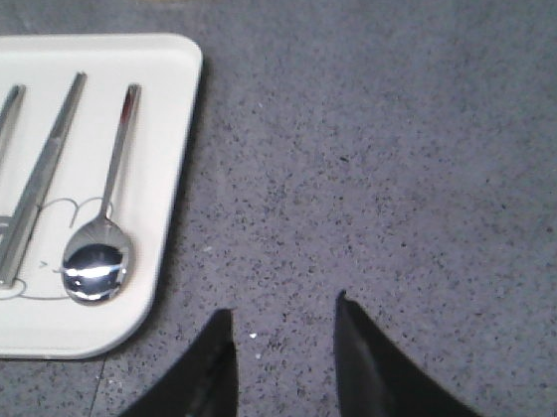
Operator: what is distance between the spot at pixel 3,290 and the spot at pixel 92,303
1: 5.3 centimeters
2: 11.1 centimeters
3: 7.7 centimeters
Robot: 1
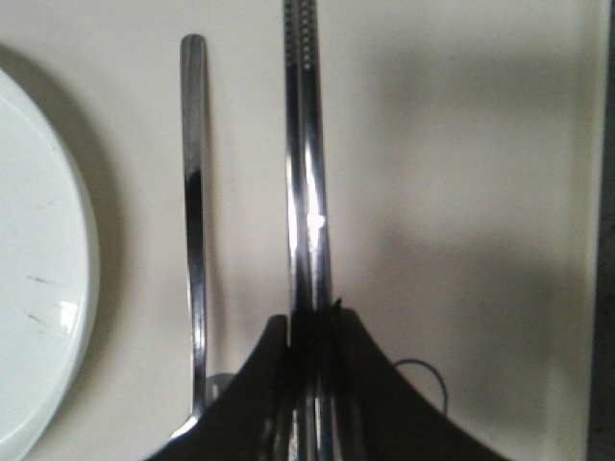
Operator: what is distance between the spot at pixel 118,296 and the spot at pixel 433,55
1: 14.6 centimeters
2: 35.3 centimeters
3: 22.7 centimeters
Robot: 1
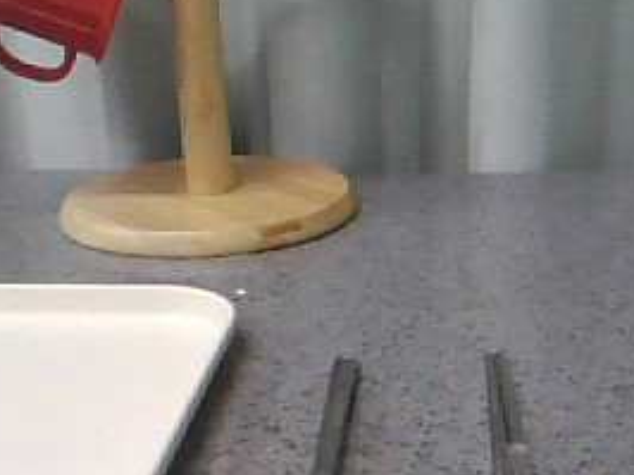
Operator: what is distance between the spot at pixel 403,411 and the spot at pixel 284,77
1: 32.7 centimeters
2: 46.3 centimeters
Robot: 1
